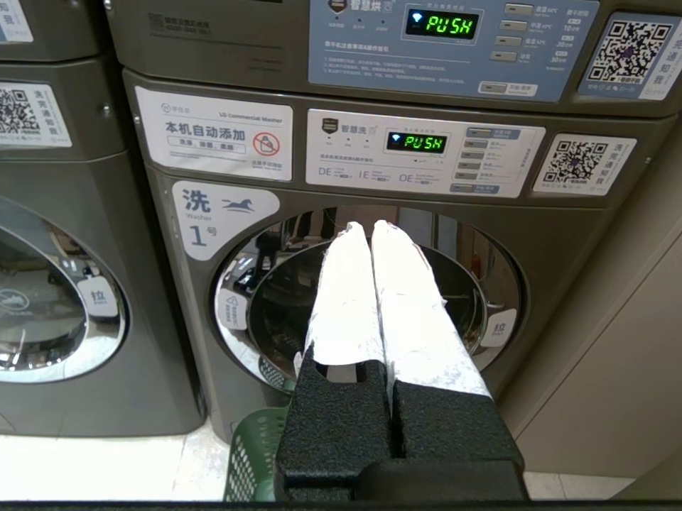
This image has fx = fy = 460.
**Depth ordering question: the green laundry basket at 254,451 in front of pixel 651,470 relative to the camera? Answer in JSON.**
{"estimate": true}

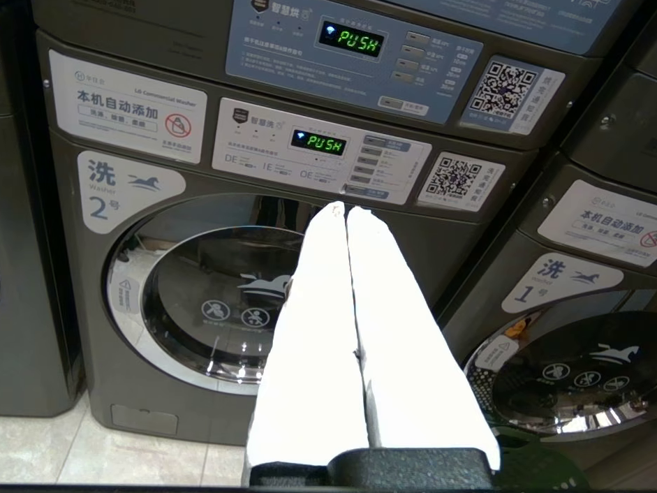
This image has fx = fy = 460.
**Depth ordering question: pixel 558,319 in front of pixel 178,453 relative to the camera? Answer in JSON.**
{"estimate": true}

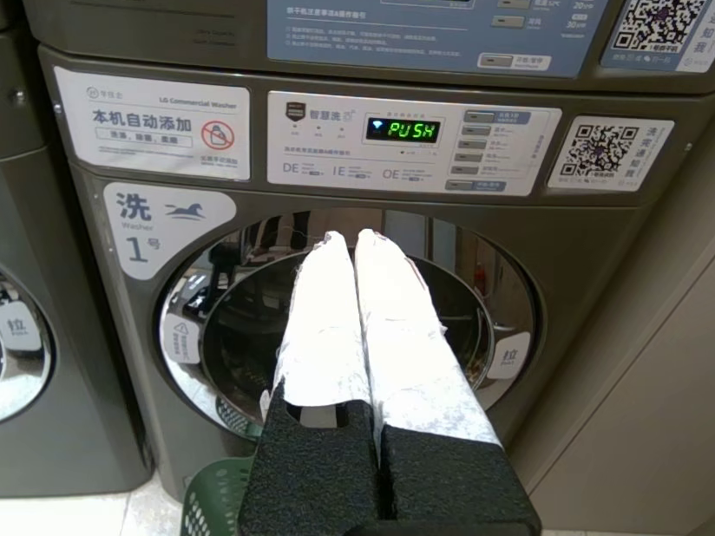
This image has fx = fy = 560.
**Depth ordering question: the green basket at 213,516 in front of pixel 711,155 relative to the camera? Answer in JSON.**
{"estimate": false}

